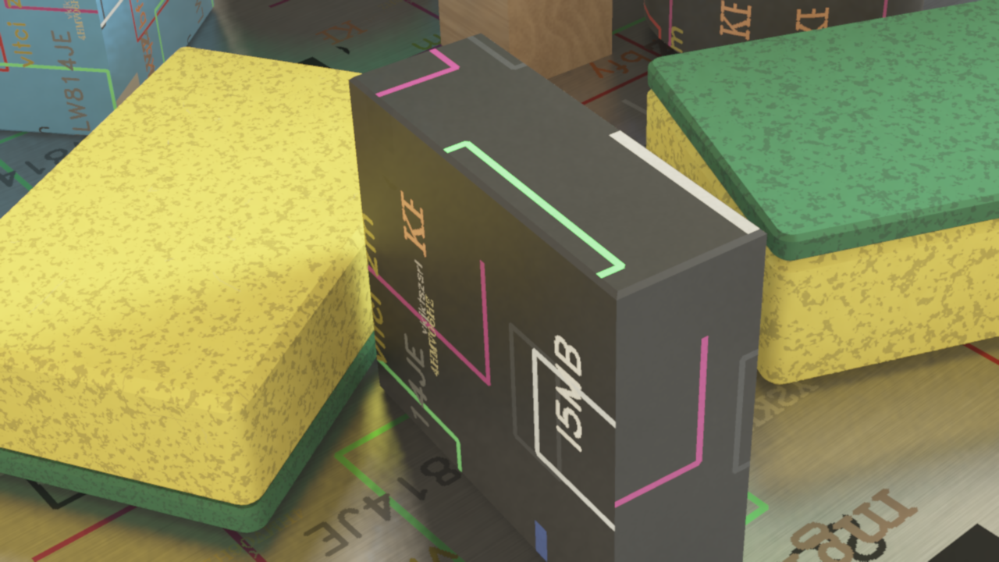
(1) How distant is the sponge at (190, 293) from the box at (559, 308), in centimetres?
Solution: 8.6 cm
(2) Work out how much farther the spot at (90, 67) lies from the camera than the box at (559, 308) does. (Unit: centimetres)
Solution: 14.9 cm
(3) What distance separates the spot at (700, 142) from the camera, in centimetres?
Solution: 33.5 cm
